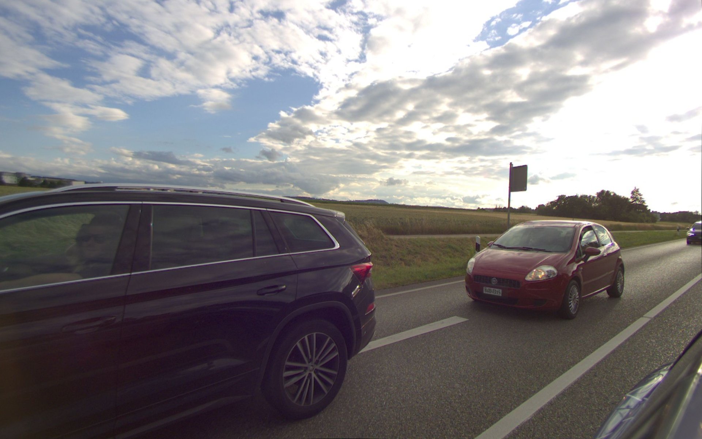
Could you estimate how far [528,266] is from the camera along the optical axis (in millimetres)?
5477

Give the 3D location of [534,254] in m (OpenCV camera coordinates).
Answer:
(2.99, 0.60, 5.78)

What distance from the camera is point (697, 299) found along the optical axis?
6735 mm

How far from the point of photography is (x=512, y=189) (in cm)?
1491

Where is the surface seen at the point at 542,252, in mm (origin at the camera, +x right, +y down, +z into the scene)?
(3110, 569, 5773)

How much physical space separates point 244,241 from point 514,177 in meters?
14.6

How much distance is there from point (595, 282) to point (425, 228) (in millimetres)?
15910

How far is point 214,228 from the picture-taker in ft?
8.20

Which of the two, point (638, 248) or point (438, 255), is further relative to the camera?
point (638, 248)

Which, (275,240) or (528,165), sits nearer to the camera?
(275,240)

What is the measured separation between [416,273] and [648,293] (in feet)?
15.8

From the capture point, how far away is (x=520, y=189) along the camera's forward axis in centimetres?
1463

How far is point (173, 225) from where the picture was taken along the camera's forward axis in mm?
2256

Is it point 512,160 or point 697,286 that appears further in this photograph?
point 512,160

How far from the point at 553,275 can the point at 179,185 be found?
5315mm

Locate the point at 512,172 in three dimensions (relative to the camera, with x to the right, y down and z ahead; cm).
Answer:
(682, -167, 1488)

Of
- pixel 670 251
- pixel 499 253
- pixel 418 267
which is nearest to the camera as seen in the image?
pixel 499 253

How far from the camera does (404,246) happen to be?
47.5 feet

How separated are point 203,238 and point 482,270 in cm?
468

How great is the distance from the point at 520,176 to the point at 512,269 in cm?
1051

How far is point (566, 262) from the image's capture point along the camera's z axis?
5.48 meters

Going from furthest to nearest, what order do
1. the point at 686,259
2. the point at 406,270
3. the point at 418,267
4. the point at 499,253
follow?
the point at 686,259 → the point at 418,267 → the point at 406,270 → the point at 499,253

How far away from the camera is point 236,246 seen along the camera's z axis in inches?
103
